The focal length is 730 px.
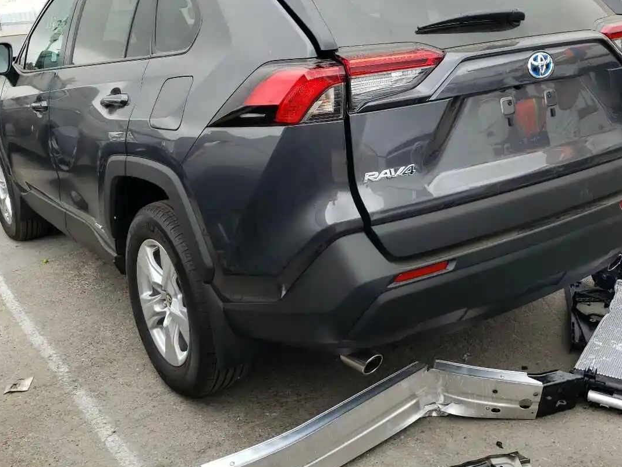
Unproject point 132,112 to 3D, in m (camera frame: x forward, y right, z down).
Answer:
(2.98, -0.72, -0.49)

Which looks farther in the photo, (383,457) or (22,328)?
(22,328)

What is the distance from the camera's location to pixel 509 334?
3.50 meters

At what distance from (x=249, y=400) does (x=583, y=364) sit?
1.37 metres

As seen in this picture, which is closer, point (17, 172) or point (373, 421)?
point (373, 421)

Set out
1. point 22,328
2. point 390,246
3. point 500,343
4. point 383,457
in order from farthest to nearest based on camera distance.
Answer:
point 22,328
point 500,343
point 383,457
point 390,246

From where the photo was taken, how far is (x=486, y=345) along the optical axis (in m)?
3.42

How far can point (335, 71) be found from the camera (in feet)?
7.29

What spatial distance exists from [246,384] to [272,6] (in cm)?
166

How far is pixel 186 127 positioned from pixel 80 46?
1535mm

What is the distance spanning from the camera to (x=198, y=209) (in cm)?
258

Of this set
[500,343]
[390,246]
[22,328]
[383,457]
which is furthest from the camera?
[22,328]

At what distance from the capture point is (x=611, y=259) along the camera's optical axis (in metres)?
2.92

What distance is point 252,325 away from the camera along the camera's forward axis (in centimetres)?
258

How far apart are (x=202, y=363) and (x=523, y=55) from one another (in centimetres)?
162

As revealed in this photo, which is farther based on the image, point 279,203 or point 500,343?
point 500,343

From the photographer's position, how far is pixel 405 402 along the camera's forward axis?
2769 millimetres

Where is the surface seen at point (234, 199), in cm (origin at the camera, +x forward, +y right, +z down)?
(241, -25, -11)

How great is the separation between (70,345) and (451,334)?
76.9 inches

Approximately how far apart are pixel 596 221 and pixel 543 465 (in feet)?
2.94

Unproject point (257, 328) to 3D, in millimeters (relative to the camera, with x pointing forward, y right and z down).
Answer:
(2569, -184, 327)

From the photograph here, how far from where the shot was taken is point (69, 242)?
5626 mm

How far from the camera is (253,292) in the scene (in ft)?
8.19
